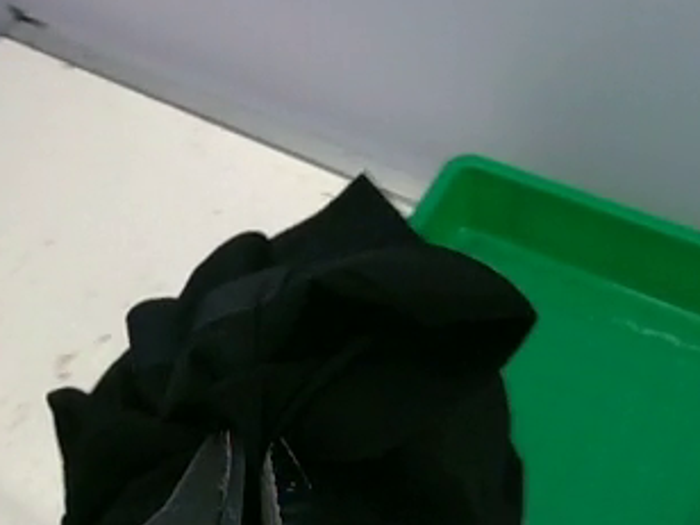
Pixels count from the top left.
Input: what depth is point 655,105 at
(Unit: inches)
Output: 21.1 inches or so.
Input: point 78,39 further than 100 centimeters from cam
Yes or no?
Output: no
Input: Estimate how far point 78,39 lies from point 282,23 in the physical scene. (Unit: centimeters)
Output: About 25.2 centimeters apart.
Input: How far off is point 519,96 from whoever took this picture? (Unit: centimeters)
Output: 58.4 centimeters from the camera.
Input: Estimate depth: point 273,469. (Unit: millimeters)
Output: Maybe 125 millimeters.
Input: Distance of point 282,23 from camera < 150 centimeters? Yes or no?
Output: yes
